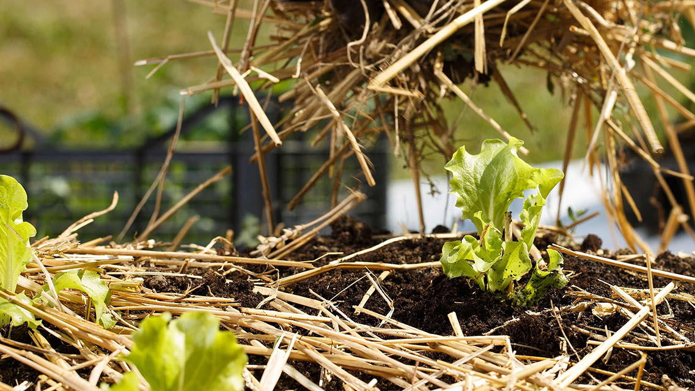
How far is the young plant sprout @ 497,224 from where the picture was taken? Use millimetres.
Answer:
Roughly 765 mm
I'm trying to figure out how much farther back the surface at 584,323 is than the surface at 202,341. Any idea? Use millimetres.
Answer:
Roughly 141 mm
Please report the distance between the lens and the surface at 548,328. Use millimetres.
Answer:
Roughly 722 mm
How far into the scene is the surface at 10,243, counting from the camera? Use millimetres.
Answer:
Roughly 694 mm
